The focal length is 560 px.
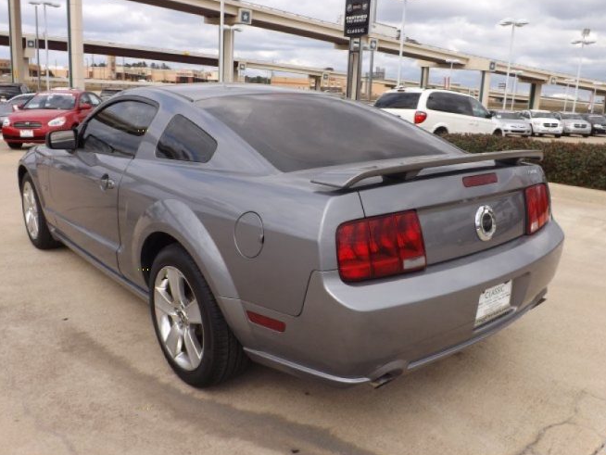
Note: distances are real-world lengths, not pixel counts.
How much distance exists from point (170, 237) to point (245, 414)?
99cm

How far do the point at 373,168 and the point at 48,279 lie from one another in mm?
3156

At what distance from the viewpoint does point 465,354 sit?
3.28 metres

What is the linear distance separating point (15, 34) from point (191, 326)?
5495cm

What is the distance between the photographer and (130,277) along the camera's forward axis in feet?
11.3

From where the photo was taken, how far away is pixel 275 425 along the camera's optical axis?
8.60ft

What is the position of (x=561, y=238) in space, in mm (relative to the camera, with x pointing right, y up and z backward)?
(1442, -62, -3069)

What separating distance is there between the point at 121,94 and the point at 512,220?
2.71m

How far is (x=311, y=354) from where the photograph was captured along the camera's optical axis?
90.7 inches

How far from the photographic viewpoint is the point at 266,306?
2.39 meters

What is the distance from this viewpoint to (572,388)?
2928 millimetres

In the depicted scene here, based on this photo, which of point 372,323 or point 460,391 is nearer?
point 372,323

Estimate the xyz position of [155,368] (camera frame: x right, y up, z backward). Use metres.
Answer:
(-0.82, -0.78, -3.14)

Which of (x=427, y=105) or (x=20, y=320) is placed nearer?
(x=20, y=320)

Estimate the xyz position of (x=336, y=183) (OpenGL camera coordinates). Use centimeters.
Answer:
(14, 17, -222)

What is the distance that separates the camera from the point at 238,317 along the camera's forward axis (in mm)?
2526

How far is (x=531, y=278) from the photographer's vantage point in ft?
9.10

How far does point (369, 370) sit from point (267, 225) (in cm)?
73

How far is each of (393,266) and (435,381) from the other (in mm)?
1064

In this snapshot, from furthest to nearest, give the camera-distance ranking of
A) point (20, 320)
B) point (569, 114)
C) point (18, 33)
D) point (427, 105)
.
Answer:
1. point (18, 33)
2. point (569, 114)
3. point (427, 105)
4. point (20, 320)

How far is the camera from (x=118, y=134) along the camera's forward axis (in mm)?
3737

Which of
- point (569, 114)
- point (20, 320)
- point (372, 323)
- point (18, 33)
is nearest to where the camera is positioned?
point (372, 323)

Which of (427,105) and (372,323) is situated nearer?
(372,323)
